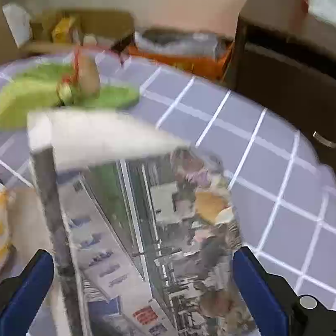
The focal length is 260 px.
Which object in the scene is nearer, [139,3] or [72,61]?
[72,61]

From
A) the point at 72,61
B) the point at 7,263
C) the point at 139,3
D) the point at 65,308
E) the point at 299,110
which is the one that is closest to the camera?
the point at 65,308

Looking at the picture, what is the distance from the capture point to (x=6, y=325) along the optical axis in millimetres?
56

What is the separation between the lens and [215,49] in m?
0.754

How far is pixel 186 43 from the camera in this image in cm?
78.1

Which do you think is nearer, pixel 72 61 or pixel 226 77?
pixel 72 61

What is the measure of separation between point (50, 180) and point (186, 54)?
79.7 centimetres

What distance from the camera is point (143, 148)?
0.131m

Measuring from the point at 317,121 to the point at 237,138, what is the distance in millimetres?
483

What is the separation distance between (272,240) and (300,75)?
0.461 m

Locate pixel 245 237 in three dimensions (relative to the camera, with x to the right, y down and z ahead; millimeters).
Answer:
(46, 40, 142)

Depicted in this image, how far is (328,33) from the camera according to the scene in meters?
0.458

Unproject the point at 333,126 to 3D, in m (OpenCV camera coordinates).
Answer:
(0.401, -0.104, 0.521)

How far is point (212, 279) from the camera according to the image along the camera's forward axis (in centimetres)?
11.6

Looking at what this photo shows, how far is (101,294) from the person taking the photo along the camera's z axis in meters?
0.107

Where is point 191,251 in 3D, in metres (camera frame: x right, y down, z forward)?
(0.012, 0.040, 0.120)

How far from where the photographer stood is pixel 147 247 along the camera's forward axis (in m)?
0.118

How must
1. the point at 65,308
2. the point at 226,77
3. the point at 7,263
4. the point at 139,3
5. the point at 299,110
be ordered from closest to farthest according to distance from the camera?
the point at 65,308 < the point at 7,263 < the point at 299,110 < the point at 226,77 < the point at 139,3

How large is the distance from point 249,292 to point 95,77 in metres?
0.180

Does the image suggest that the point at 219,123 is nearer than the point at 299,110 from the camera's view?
Yes

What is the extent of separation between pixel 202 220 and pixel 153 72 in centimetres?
15.1

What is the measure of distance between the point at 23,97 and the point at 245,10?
1.672ft

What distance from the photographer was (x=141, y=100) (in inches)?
7.95
